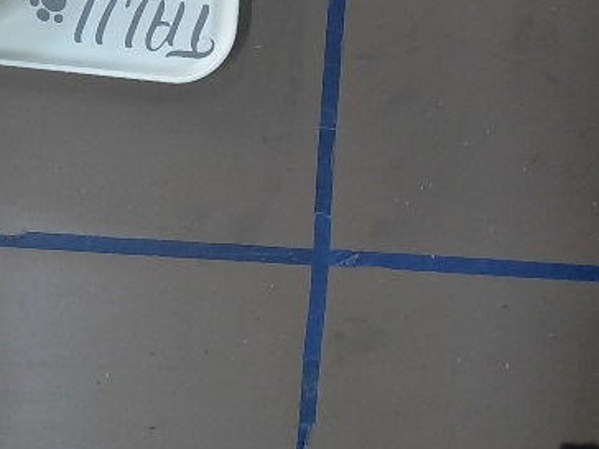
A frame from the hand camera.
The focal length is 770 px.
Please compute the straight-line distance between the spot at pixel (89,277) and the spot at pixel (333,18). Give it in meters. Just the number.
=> 0.209
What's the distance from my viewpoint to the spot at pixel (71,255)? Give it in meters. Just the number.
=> 0.447
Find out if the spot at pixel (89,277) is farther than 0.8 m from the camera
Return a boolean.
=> False
